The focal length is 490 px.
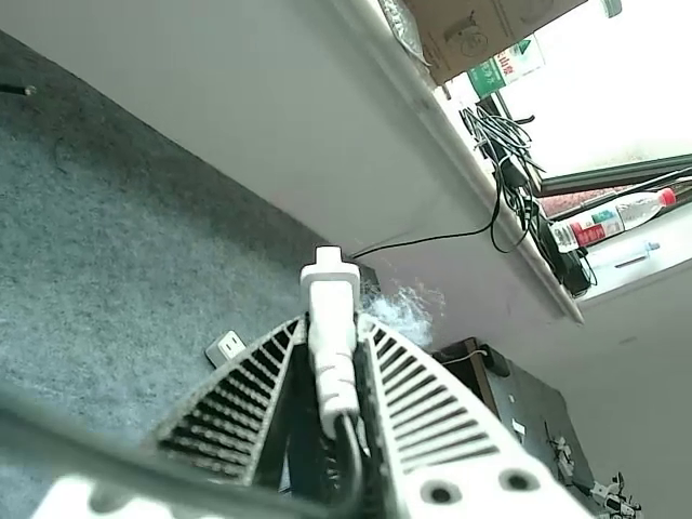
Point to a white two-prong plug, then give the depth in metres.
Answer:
[327, 314], 0.130 metres

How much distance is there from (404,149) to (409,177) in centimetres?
5.9

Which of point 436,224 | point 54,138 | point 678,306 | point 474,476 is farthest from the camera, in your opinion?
point 678,306

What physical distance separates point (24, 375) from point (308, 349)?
0.277m

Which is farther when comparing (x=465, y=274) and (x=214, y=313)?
(x=465, y=274)

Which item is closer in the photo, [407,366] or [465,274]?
[407,366]

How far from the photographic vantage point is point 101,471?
0.070 metres

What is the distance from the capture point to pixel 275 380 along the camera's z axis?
10.9 centimetres

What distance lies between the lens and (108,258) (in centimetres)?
40.5

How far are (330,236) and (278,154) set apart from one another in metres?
0.172

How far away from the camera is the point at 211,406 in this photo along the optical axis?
0.097m

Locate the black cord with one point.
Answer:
(348,466)

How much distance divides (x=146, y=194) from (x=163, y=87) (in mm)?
128

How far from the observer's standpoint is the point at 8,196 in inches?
14.08

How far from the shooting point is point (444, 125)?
62.4 cm

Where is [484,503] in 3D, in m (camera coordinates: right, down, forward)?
(0.020, 0.035, 0.071)

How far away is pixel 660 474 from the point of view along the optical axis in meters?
1.216

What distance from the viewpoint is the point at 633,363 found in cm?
121.2

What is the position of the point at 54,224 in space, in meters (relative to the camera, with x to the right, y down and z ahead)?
(-0.225, -0.029, 0.379)
